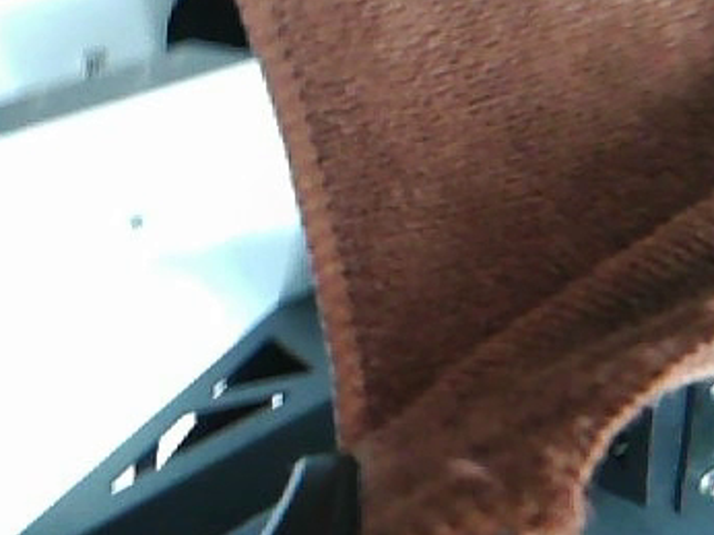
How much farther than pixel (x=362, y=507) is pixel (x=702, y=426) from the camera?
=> 0.237 m
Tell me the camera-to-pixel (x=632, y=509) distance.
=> 0.364 m
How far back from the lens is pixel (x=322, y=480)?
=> 0.109 m
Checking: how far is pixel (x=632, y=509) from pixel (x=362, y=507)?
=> 0.286 m
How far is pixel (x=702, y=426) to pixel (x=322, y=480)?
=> 0.260 m
